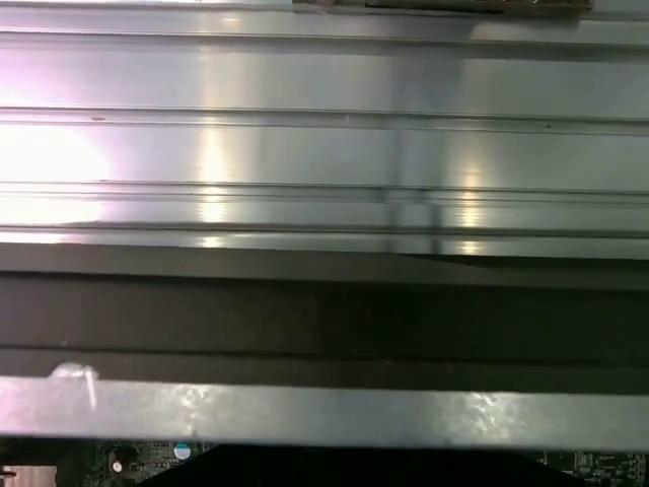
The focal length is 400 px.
[INFO] the spot at pixel 111,137 depth (from camera): 8.4 inches.
[INFO] the spot at pixel 310,240 depth (from camera): 8.8 inches.
[INFO] camera range to the spot at pixel 478,186: 8.8 inches.
[INFO] depth to the spot at pixel 63,238: 8.5 inches.
[INFO] the spot at pixel 296,218 distance from viewpoint: 8.7 inches.
[INFO] the spot at pixel 450,51 distance from viewpoint: 8.7 inches.
[INFO] sensor-to-spot at pixel 596,143 distance: 8.7 inches.
